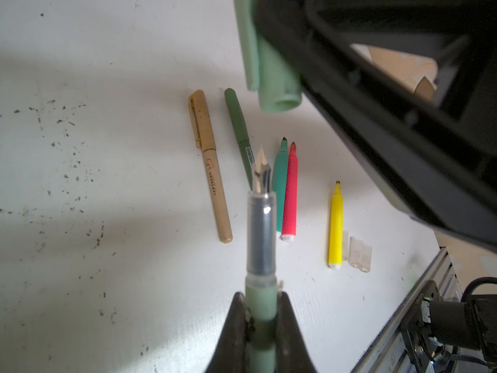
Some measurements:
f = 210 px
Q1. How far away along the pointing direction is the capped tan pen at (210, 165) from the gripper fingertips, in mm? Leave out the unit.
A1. 112

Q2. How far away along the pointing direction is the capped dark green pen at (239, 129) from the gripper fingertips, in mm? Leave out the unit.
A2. 159

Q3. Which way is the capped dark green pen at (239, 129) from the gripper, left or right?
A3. left

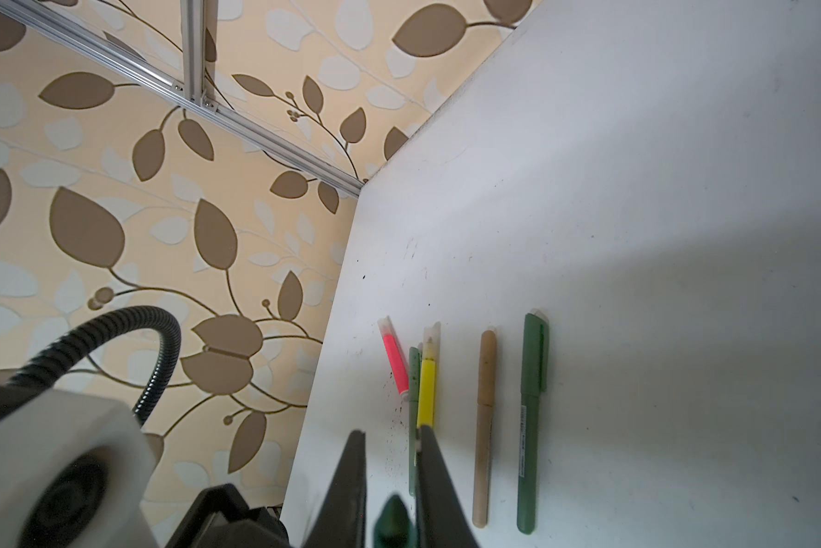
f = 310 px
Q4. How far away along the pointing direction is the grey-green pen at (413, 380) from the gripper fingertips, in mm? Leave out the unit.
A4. 202

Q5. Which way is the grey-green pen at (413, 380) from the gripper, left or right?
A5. right

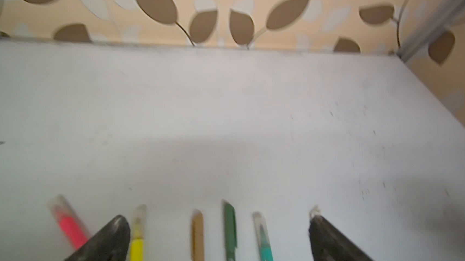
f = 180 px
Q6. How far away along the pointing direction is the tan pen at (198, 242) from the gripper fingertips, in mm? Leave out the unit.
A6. 90

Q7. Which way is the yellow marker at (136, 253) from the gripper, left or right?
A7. left

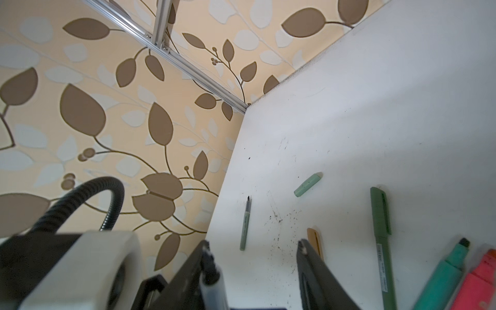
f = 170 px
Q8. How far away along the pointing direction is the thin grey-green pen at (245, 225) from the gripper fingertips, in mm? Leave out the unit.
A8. 246

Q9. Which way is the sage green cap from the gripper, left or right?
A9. right

